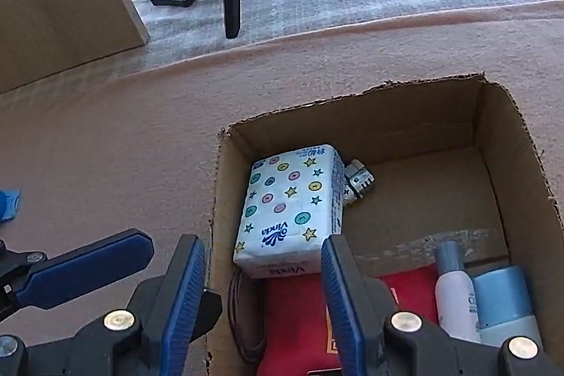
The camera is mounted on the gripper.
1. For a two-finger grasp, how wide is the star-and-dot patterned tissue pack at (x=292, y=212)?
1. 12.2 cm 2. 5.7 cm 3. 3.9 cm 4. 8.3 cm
2
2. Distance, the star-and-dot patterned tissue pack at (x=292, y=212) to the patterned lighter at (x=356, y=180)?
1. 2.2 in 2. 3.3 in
1
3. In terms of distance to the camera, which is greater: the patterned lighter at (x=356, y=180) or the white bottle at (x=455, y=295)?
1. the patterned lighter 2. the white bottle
1
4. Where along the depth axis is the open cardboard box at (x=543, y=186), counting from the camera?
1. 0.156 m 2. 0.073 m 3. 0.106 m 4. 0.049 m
1
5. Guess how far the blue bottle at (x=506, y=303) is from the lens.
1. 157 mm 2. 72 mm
1
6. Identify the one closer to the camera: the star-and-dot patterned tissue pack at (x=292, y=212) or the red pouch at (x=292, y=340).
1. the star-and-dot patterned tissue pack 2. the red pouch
2
